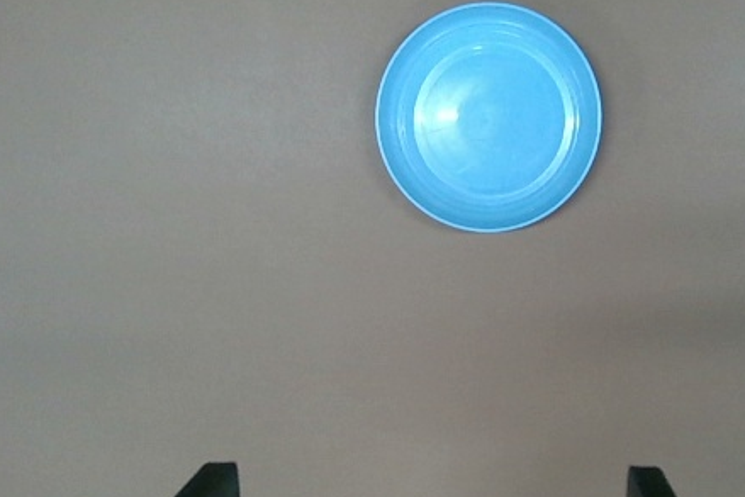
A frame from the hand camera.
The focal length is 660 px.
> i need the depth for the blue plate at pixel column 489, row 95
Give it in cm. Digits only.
59.6
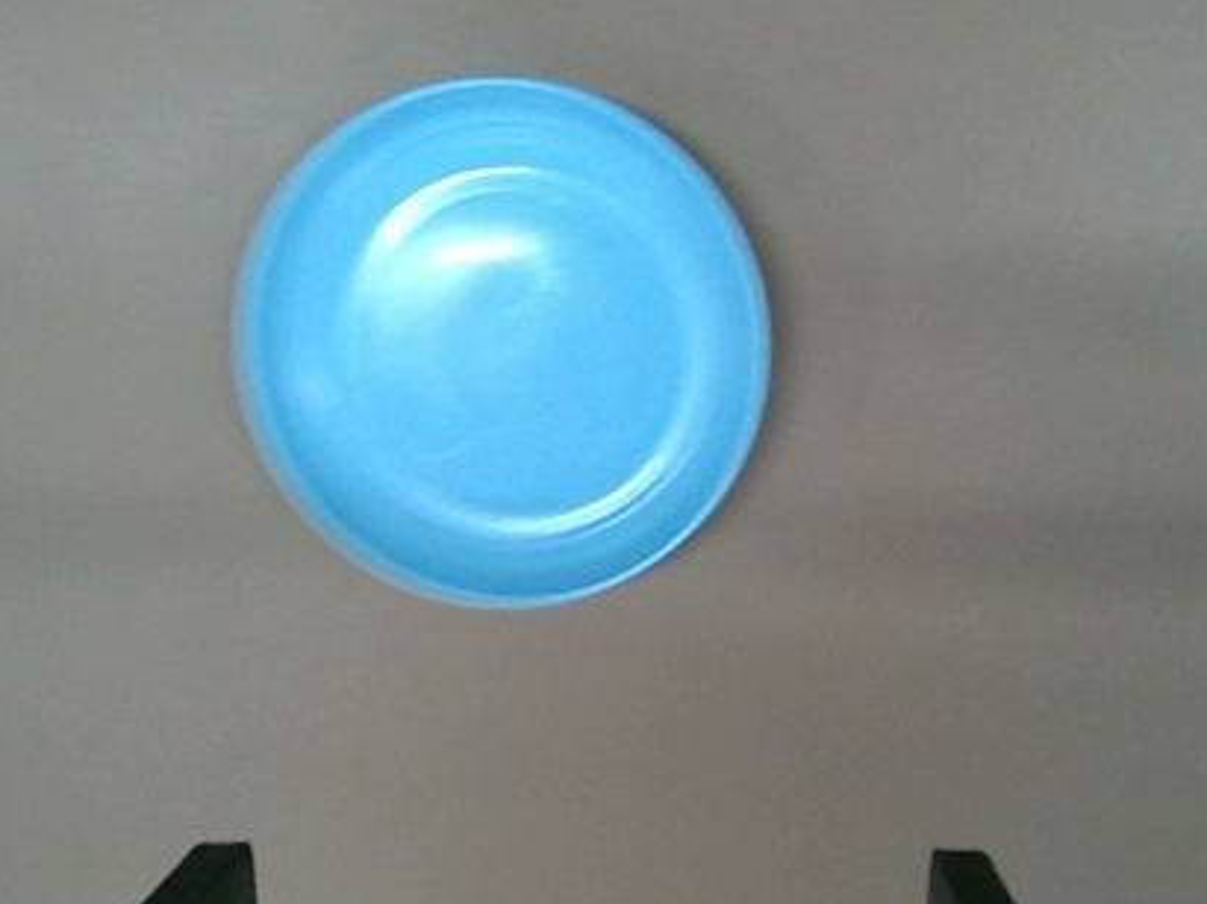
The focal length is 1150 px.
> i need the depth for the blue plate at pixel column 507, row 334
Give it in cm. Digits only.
44.9
